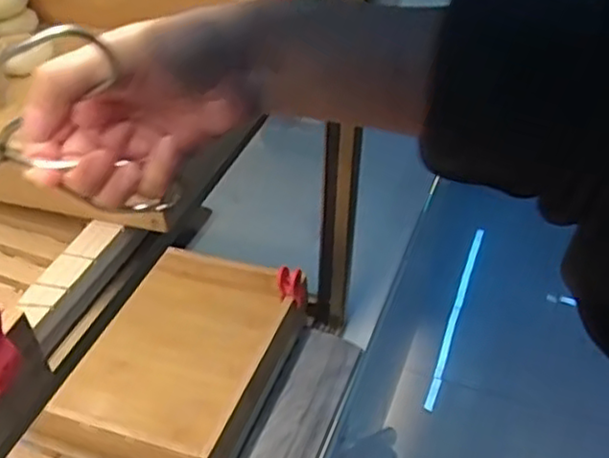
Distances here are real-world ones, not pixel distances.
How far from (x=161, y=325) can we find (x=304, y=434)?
0.24m

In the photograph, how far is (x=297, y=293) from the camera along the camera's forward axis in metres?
0.88

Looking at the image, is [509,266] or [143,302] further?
[509,266]

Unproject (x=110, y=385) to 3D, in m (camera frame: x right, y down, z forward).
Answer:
(-0.236, 0.190, 0.822)

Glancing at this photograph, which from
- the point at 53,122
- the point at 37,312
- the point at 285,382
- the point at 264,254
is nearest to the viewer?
the point at 53,122

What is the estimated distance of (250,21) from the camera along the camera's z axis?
311 mm

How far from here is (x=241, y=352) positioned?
0.86 m

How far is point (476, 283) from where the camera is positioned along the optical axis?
1.50 m

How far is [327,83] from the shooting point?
338 millimetres

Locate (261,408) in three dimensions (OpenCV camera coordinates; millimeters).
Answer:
(-52, 217, 819)

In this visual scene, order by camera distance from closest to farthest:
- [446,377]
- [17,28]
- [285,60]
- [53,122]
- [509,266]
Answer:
[53,122], [285,60], [17,28], [509,266], [446,377]

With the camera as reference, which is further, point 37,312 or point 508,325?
point 508,325

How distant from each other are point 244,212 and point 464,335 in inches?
29.50

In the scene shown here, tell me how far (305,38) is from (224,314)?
618 mm

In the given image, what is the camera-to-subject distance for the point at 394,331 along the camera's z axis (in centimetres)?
158.7

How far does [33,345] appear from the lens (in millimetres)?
367

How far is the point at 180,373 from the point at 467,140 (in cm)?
56.6

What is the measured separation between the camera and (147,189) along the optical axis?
1.072 feet

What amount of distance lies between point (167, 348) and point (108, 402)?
102mm

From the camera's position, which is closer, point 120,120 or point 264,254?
point 120,120

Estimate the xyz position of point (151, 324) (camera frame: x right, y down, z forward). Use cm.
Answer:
(-20.3, 12.6, 90.0)

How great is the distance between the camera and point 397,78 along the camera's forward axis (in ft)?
1.15

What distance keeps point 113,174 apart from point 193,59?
0.07 meters
